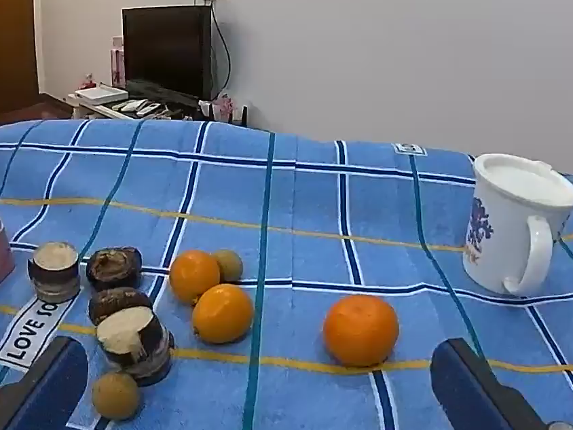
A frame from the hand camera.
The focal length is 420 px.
An instruction says 'move ___ from the orange at column 360, row 324 to reach the small brown round fruit at column 115, row 395' in the camera's view. Which word would make it wrong, right or left?
(a) left
(b) right
=> (b) right
From which side should air be blown at the white mug to move it toward the photo's middle, left or right?
(a) right
(b) left
=> (a) right
In a horizontally flipped copy of this photo, which side would the white mug be on compared with the orange at column 360, row 324, left or right?
(a) right
(b) left
=> (b) left
If you stood in front of the camera looking at it, would the small brown round fruit at column 115, row 395 be on your right?
(a) yes
(b) no
=> (a) yes
If the photo is rotated 90 degrees clockwise, which ends up farther left: the orange at column 360, row 324 or the small brown round fruit at column 115, row 395?
(a) the small brown round fruit
(b) the orange
=> (a) the small brown round fruit
